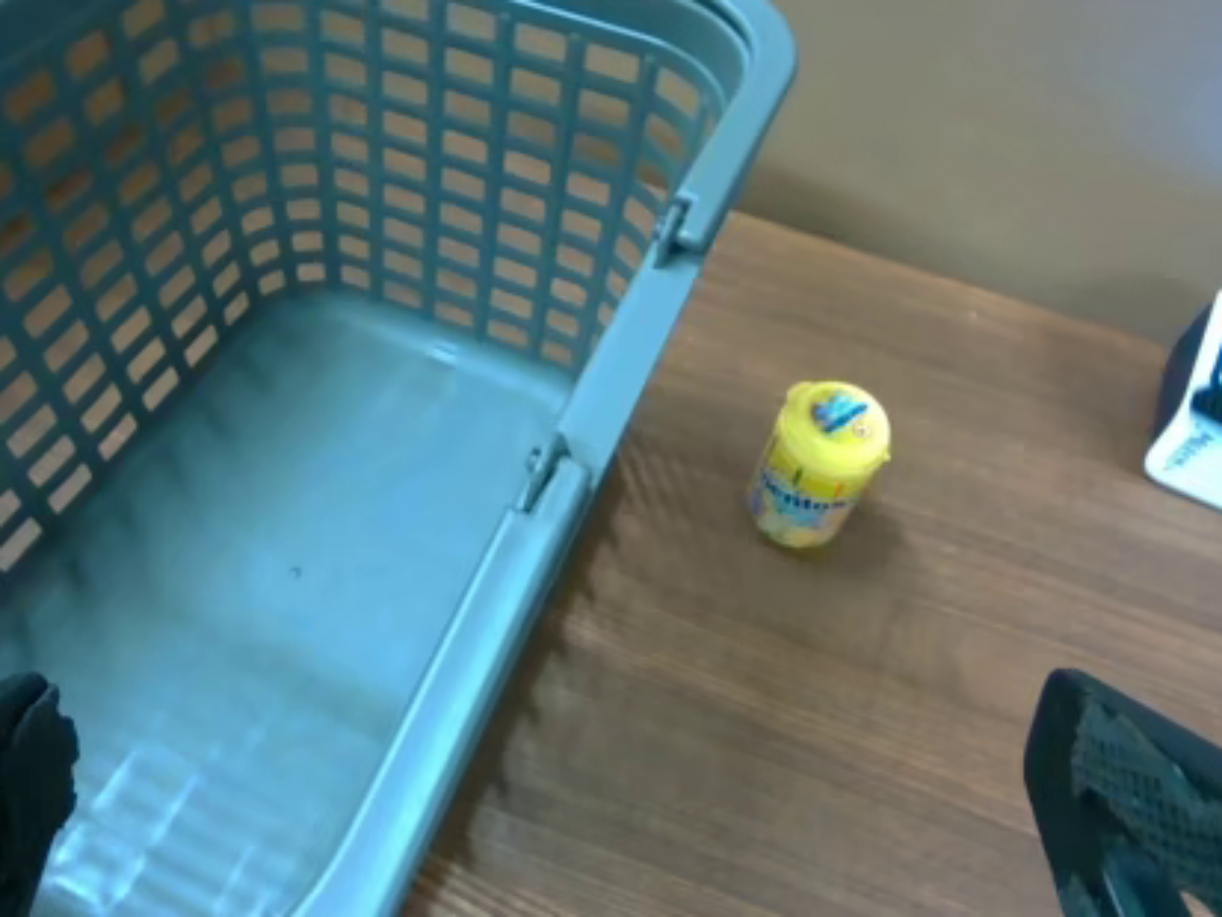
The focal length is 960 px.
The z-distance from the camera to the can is 48 cm.
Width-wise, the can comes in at 5 cm.
